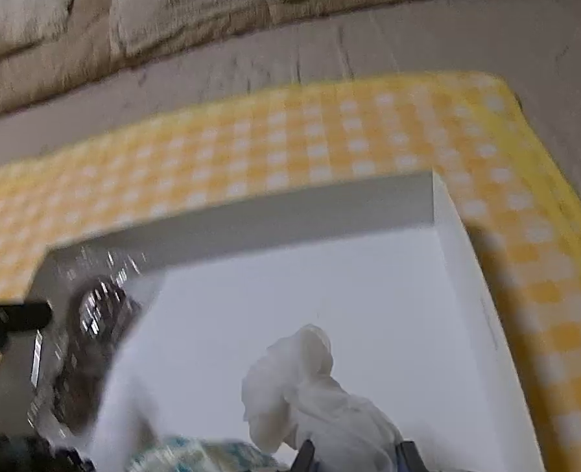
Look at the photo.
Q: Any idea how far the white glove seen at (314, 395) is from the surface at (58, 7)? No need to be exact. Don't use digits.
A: one hundred one centimetres
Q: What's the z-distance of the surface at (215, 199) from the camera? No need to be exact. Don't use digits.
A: forty-four centimetres
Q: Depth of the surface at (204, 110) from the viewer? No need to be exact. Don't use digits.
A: fifty-eight centimetres
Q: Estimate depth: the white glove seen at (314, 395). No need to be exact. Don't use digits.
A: thirteen centimetres
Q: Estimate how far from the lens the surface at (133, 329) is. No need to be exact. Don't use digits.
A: thirty-four centimetres
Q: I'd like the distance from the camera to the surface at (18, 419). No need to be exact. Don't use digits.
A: twenty-eight centimetres
